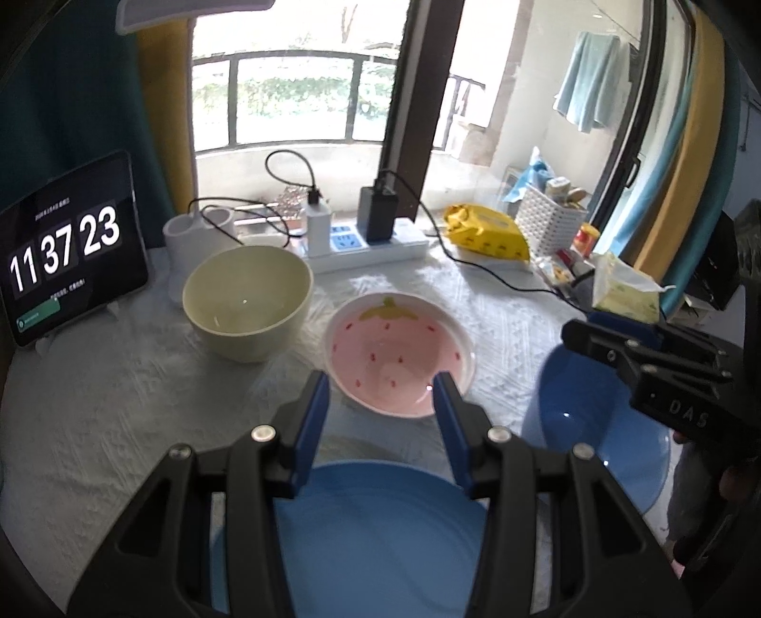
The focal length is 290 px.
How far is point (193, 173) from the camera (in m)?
0.295
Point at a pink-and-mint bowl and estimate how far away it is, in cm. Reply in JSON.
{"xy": [386, 344], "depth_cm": 27.6}
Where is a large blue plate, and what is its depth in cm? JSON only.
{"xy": [376, 539], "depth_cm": 15.4}
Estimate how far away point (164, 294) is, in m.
0.279
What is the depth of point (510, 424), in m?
0.240
